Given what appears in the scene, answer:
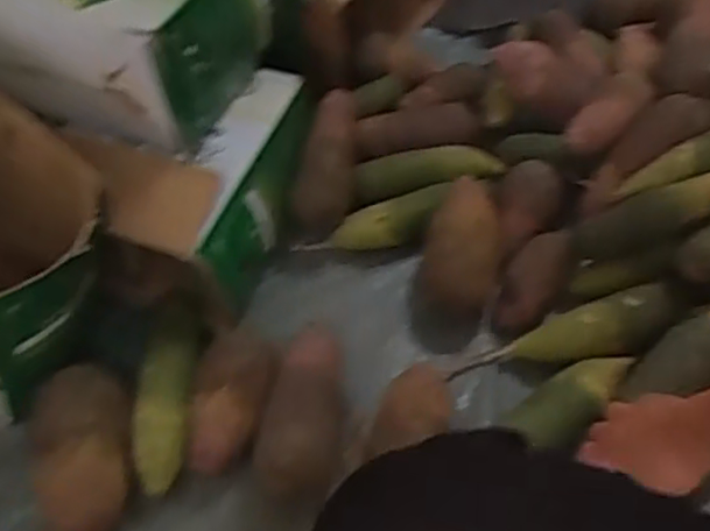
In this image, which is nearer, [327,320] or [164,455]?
[164,455]

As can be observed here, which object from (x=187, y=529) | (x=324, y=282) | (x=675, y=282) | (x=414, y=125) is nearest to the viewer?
(x=187, y=529)

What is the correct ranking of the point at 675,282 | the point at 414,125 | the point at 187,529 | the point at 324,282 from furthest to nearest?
1. the point at 414,125
2. the point at 324,282
3. the point at 675,282
4. the point at 187,529

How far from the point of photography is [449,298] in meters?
0.797

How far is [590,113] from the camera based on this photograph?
837 millimetres

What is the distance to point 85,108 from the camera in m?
0.756

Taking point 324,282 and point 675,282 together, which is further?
point 324,282

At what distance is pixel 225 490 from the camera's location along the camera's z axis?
2.276 feet

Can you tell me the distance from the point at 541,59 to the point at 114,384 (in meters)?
0.609

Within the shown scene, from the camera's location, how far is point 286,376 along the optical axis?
2.144 ft

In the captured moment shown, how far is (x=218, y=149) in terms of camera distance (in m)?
0.789

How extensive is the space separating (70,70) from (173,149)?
121mm

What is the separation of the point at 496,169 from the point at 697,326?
315 mm

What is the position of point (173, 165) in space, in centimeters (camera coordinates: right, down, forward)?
(-18.0, -9.9, 74.6)

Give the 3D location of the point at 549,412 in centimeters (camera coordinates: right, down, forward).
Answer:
(17.3, 13.1, 66.5)

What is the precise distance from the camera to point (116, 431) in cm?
73.2

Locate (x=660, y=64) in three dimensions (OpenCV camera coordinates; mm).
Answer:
(387, -255, 945)

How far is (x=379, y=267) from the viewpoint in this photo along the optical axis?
0.876 m

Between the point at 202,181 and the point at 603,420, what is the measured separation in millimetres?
437

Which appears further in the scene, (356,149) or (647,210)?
(356,149)

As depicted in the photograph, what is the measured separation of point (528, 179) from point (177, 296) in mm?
427

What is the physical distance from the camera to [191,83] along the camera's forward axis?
73.3 cm

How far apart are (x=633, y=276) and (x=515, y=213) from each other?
0.481ft
